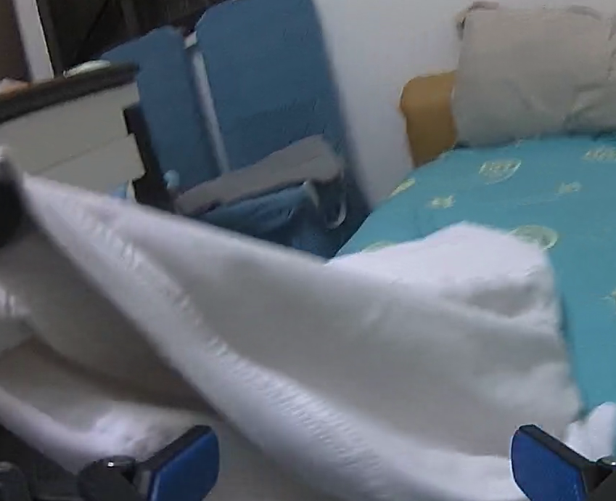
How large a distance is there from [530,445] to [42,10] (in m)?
2.269

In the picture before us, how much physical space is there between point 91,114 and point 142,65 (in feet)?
2.822

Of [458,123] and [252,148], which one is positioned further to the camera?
[252,148]

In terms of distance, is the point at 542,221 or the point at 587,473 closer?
the point at 587,473

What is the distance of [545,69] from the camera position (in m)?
0.987

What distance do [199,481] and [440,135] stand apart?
117.1 cm

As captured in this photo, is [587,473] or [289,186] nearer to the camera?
[587,473]

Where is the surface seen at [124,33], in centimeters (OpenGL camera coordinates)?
(-64.8, 75.9, -170.0)

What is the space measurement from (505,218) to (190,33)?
123.4 centimetres

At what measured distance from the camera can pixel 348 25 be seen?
1327 mm

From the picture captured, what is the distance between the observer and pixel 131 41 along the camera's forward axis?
153.2 cm

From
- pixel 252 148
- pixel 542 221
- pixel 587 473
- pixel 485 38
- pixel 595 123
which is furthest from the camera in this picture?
pixel 252 148

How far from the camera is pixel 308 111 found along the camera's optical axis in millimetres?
1408

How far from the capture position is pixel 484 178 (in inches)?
34.74

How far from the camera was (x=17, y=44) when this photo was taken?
70.12 inches

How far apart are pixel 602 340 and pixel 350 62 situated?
3.760ft

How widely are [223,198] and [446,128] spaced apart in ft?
1.709

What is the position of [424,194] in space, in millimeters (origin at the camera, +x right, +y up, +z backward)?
(192, 95, -880)

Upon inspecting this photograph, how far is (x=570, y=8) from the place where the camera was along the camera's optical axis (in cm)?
101.9

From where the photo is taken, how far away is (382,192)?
57.52 inches

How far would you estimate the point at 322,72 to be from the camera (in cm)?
137.3

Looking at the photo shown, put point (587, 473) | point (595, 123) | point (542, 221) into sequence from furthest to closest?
point (595, 123) > point (542, 221) > point (587, 473)

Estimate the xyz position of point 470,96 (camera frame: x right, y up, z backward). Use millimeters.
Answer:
(343, 340, -1098)
